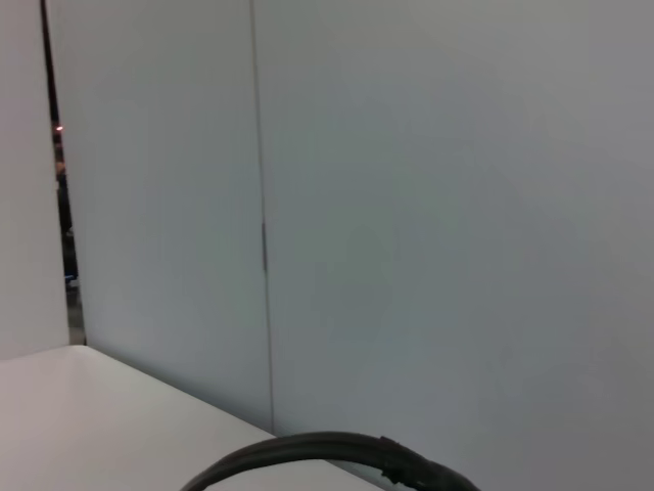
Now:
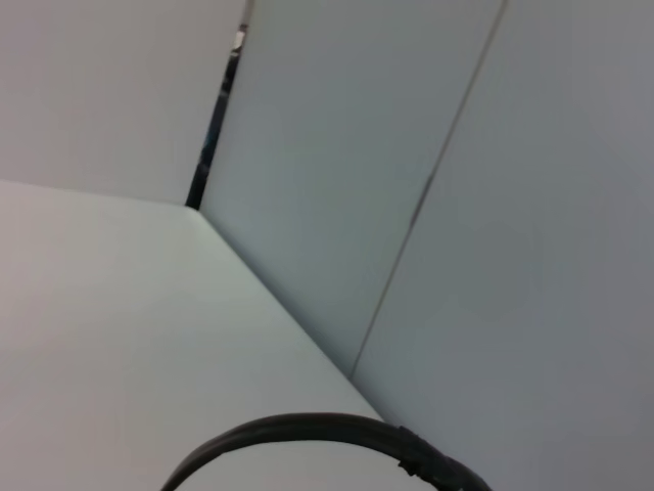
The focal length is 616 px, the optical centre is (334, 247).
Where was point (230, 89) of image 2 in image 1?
[71, 225]
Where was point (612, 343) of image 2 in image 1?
[445, 296]
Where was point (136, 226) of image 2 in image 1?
[24, 385]
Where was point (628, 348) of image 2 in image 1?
[457, 294]
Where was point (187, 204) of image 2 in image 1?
[71, 343]
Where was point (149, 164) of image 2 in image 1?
[18, 322]
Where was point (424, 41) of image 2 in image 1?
[211, 116]
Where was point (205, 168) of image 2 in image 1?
[76, 304]
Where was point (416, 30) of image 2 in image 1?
[201, 109]
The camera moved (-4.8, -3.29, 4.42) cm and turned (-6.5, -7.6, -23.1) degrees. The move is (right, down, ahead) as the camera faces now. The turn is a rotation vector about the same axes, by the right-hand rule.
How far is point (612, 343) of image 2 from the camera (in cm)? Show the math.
Same point in image 1: (445, 296)
Lens distortion: small
Without the rotation = (445, 296) rotated by (6.5, 7.6, 23.1) degrees = (514, 285)
Disparity in x = 514 − 612 = -98 px
Pixels from centre = 514 − 334 = 180 px
Depth = (focal length × move right − pixels from centre × move ahead) / disparity = (616 × (-4.8) − 180 × 4.42) / (-98) = (-2956.8 − 795.6) / (-98) = -3752.4 / (-98) = 38.3 cm
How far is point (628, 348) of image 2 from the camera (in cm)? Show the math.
Same point in image 1: (457, 294)
Lens distortion: small
Without the rotation = (457, 294) rotated by (6.5, 7.6, 23.1) degrees = (526, 288)
Disparity in x = 526 − 628 = -102 px
Pixels from centre = 526 − 334 = 192 px
Depth = (focal length × move right − pixels from centre × move ahead) / disparity = (616 × (-4.8) − 192 × 4.42) / (-102) = (-2956.8 − 848.64) / (-102) = -3805.44 / (-102) = 37.3 cm
